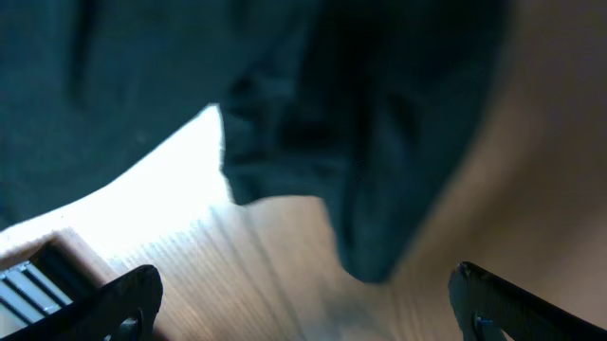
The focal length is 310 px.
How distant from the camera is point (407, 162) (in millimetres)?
172

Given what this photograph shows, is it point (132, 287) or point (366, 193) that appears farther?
point (366, 193)

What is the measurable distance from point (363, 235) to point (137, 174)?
14.7 cm

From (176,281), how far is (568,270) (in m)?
0.29

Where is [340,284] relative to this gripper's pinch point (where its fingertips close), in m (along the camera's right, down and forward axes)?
(0.027, 0.053, 0.138)

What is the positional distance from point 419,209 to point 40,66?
0.22m

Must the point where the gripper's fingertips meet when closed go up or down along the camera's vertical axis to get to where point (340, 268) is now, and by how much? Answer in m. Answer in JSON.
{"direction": "down", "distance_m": 0.038}

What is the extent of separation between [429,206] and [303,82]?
109 mm

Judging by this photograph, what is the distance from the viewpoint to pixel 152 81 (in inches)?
6.20

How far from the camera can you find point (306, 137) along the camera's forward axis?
6.21 inches

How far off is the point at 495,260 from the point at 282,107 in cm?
18.6

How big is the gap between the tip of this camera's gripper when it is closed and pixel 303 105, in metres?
0.09

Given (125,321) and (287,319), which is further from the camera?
(287,319)

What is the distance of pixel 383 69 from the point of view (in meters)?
0.15

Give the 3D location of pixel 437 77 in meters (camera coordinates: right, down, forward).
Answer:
(0.068, -0.048, 0.158)

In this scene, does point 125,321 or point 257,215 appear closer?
point 125,321

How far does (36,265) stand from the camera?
21.4 centimetres

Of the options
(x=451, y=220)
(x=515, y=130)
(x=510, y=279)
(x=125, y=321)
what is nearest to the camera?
(x=125, y=321)

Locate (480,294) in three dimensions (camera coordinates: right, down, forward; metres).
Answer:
(0.046, 0.032, 0.080)

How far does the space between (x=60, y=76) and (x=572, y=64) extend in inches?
10.52

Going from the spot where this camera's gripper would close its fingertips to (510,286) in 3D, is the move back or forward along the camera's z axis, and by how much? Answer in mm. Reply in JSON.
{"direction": "back", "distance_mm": 20}

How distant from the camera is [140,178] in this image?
0.20 meters

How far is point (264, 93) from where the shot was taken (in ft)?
0.51

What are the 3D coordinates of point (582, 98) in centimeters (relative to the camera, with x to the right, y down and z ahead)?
(15.1, -3.9, 16.6)

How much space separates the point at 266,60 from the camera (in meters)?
0.14

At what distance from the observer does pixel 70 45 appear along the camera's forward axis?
6.01 inches

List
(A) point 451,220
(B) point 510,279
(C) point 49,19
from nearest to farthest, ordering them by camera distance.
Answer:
(C) point 49,19 → (A) point 451,220 → (B) point 510,279
